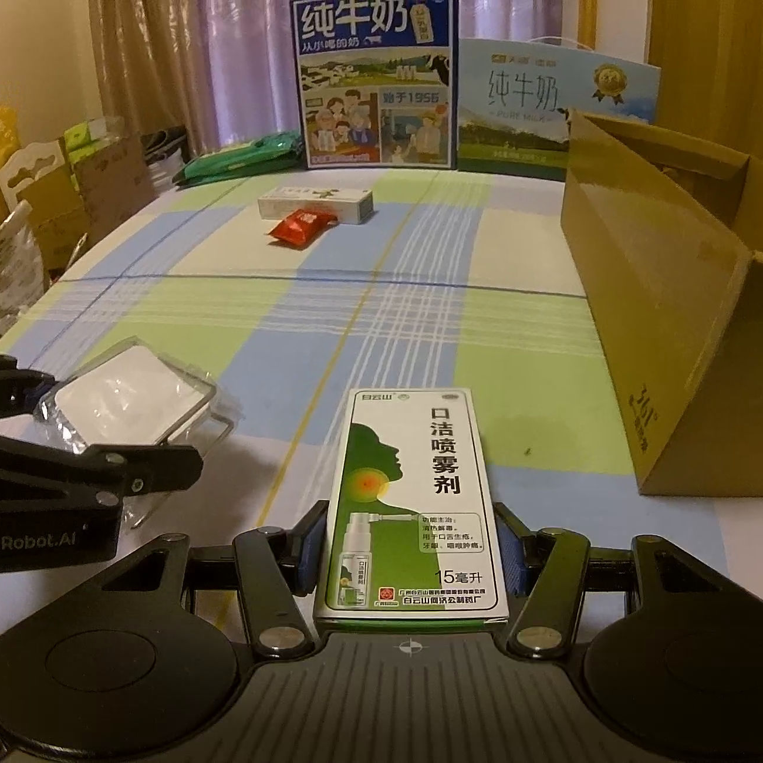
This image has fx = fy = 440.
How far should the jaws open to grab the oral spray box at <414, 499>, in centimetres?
4.6 centimetres

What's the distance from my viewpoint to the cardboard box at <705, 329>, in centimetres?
12.6 centimetres

